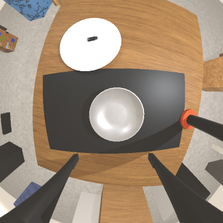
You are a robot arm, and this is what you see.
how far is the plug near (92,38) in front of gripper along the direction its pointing 28.4cm
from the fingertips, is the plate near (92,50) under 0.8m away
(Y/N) Y
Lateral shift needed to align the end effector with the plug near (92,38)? left by 8.0cm
